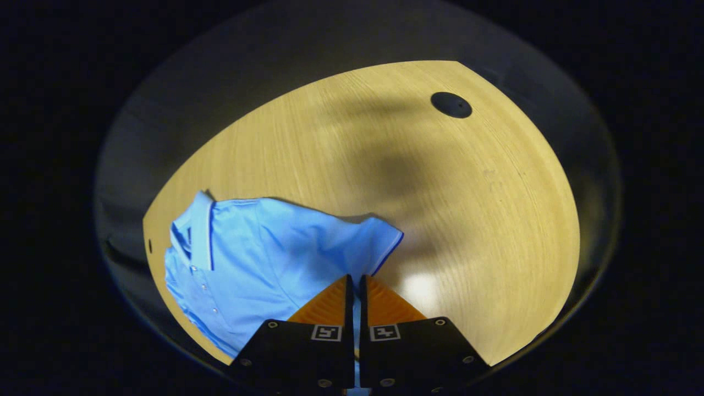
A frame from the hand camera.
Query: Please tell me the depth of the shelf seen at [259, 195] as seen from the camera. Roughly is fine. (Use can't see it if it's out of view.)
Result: can't see it
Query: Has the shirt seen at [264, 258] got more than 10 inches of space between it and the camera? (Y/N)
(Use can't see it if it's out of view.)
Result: N
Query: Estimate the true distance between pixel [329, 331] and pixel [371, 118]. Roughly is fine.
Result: Measured point to point, pixel [329, 331] and pixel [371, 118] are 8 inches apart.
